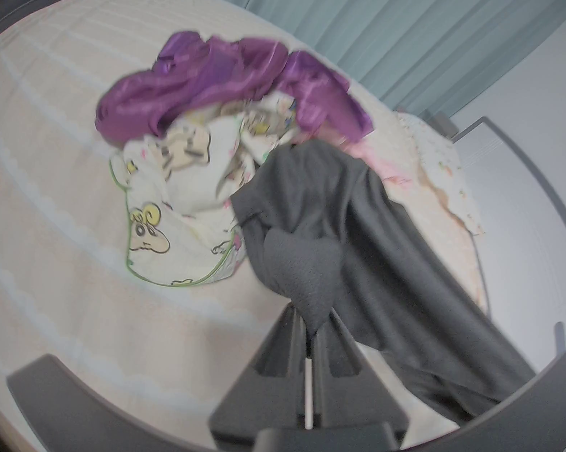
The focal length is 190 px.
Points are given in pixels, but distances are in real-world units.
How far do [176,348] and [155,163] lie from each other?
0.457ft

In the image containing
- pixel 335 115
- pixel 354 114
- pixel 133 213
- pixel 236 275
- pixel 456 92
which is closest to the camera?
pixel 133 213

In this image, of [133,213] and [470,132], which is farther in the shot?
[470,132]

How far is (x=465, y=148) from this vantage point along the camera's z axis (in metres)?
0.723

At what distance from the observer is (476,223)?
21.47 inches

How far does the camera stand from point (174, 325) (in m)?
0.126

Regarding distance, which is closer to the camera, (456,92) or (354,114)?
(354,114)

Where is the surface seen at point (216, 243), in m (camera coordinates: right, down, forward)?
(-0.052, 0.014, 0.145)

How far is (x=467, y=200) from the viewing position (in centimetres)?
52.6

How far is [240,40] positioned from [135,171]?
0.215m

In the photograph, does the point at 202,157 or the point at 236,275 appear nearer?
the point at 202,157

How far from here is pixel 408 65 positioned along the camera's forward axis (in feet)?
2.668

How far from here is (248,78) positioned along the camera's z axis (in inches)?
5.12

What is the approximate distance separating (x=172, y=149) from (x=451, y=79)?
1.699 m

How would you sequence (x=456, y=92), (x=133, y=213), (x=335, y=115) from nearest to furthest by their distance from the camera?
1. (x=133, y=213)
2. (x=335, y=115)
3. (x=456, y=92)

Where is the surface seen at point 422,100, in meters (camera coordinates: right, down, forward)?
(1.033, -0.937, 0.986)

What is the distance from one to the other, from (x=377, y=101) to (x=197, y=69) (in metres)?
1.002

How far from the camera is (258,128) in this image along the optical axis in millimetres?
191

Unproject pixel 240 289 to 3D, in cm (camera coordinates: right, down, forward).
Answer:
(-3.7, 5.6, 16.1)

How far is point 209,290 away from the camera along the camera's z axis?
14.9 cm

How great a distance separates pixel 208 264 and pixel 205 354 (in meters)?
0.072

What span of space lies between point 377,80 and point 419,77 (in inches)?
12.27

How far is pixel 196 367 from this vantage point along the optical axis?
121 mm
